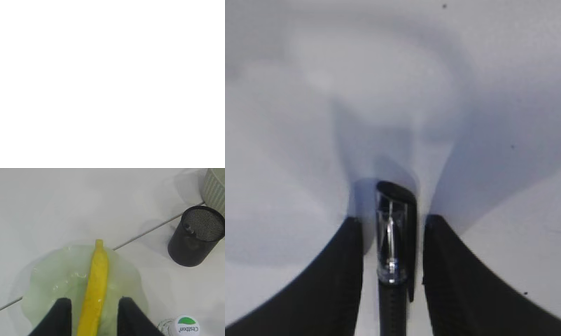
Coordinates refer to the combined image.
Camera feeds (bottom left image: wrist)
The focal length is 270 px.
forward distance from the fingertips along the tool axis to the yellow banana at 94,289 (centimeters): 33.8
